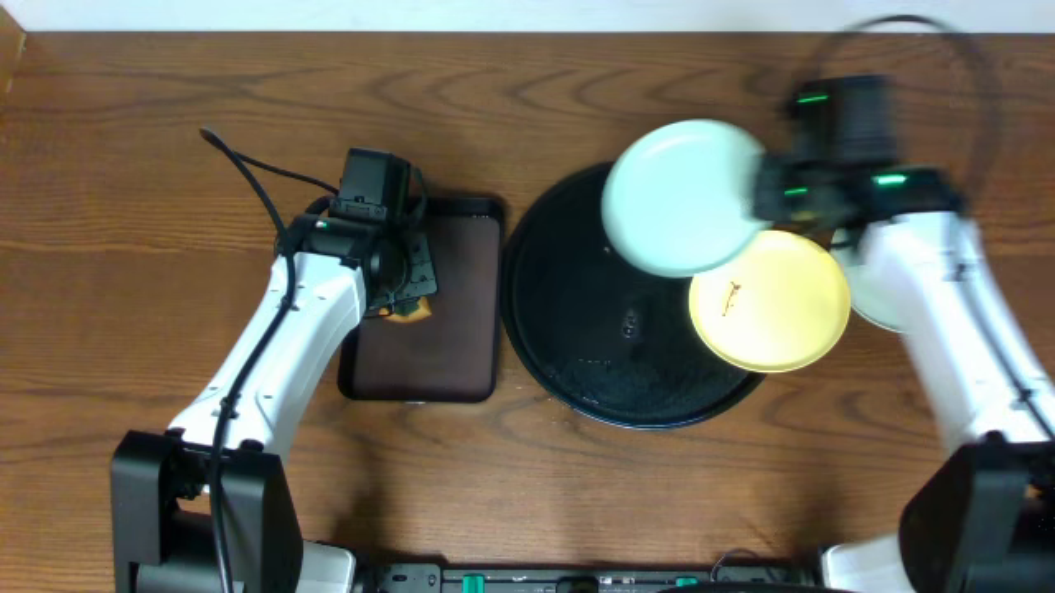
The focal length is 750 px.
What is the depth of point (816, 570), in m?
0.699
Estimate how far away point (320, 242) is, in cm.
58.0
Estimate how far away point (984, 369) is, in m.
0.452
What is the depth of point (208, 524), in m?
0.463
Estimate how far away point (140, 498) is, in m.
0.425
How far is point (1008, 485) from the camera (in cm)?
40.8
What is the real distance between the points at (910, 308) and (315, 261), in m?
0.425
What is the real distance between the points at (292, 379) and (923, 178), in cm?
46.8
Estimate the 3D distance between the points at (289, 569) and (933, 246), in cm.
47.5
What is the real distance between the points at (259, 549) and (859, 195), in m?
0.477
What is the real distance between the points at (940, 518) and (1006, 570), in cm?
4.7
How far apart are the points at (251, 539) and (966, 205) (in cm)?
51.9
